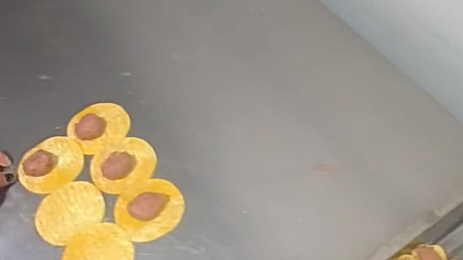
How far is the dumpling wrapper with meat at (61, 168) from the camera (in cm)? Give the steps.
Edges: (19, 181), (80, 147)
Physical span ≈ 9.3 cm
Span in pixels = sqrt((80 - 19)^2 + (181 - 147)^2) = 70 px
Focal length ≈ 470 px
Distance = focal length * physical span / span in pixels = 470 * 9.3 / 70 = 62.4 cm
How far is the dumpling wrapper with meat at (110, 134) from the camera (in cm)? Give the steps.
Edges: (69, 137), (123, 107)
Physical span ≈ 8.6 cm
Span in pixels = sqrt((123 - 69)^2 + (137 - 107)^2) = 62 px
Distance = focal length * physical span / span in pixels = 470 * 8.6 / 62 = 65.2 cm
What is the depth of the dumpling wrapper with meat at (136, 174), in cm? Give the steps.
Edges: (92, 180), (153, 148)
Physical span ≈ 9.0 cm
Span in pixels = sqrt((153 - 92)^2 + (180 - 148)^2) = 69 px
Distance = focal length * physical span / span in pixels = 470 * 9.0 / 69 = 61.3 cm
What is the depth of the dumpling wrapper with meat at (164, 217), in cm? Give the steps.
Edges: (114, 210), (184, 210)
Physical span ≈ 8.8 cm
Span in pixels = 184 - 114 = 70 px
Distance = focal length * physical span / span in pixels = 470 * 8.8 / 70 = 59.1 cm
